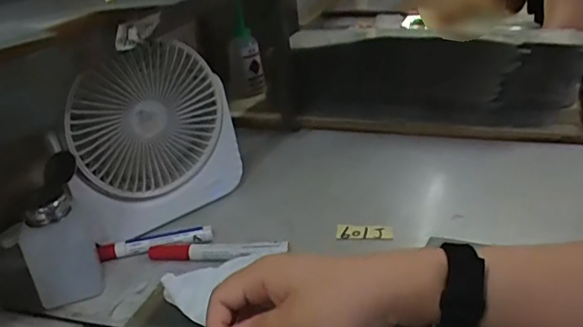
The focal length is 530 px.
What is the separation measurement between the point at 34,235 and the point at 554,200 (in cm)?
65.6

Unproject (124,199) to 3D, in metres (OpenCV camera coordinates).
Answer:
(-0.175, 0.037, 0.559)

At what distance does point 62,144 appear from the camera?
505 millimetres

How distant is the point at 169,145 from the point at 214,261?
5.46 inches

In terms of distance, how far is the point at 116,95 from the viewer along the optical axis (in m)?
0.518

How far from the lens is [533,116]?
2.500 ft

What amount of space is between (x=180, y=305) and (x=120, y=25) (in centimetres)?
23.6

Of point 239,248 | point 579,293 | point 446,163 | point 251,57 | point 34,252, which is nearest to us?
point 579,293

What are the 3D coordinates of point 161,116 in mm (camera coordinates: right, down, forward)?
(-136, -49, 558)

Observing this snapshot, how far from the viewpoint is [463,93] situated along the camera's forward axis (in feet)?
2.684

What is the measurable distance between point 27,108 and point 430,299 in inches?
17.95

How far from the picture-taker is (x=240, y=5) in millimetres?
837

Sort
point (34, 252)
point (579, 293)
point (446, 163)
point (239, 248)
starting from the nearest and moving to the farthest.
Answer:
1. point (579, 293)
2. point (34, 252)
3. point (239, 248)
4. point (446, 163)

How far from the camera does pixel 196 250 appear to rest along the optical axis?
1.734 ft

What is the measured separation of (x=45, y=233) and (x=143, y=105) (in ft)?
0.509

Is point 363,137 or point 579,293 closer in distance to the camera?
point 579,293

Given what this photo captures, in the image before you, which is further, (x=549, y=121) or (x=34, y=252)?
(x=549, y=121)

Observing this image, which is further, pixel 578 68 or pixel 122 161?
pixel 578 68

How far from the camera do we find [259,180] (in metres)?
0.654

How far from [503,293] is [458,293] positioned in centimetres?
2.9

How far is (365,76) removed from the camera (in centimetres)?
87.3

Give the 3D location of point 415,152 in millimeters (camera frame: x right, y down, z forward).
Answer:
(173, -15, 742)

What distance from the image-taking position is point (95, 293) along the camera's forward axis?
504 millimetres
